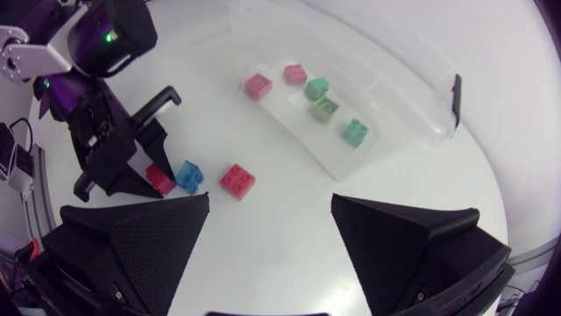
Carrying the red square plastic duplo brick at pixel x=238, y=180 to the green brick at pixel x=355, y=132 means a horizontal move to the right in the frame.
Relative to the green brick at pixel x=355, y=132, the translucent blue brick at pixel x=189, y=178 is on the left in the image.
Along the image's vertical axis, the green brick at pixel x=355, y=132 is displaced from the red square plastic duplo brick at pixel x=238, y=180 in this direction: up.
